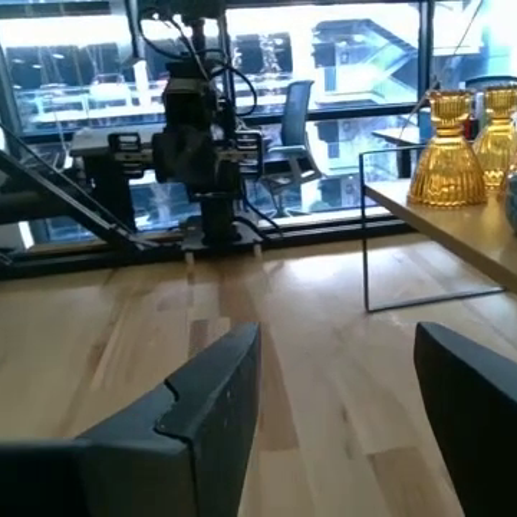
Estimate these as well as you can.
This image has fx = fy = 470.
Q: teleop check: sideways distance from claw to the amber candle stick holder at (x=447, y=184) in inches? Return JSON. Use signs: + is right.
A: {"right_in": 4.3}
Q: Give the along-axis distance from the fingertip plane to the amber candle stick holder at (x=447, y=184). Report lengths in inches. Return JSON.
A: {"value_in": 11.4}
